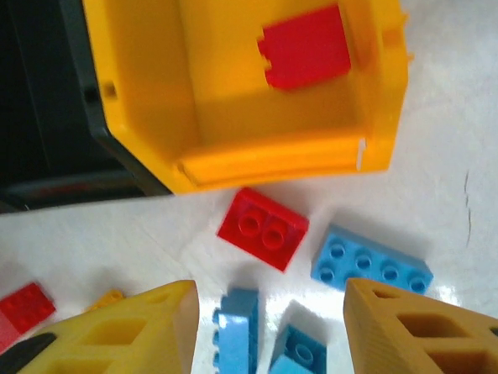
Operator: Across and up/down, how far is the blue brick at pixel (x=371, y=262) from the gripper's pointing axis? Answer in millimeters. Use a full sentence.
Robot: Aligning the claw with the blue brick at pixel (x=371, y=262) in gripper coordinates takes 59mm right and 56mm down.
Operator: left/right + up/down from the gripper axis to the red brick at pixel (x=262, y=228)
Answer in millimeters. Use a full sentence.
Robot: To center the red brick at pixel (x=262, y=228) on the tool axis, the gripper moves 3mm left and 45mm down.
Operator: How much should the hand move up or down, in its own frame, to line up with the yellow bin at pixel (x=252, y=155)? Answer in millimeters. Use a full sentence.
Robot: In the wrist view, the vertical jog that puts the tool tip in line with the yellow bin is 7mm up.
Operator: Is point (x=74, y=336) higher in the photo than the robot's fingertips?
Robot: No.
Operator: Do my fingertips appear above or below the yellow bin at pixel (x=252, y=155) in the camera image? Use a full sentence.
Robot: The fingertips appear below the yellow bin at pixel (x=252, y=155) in the camera image.
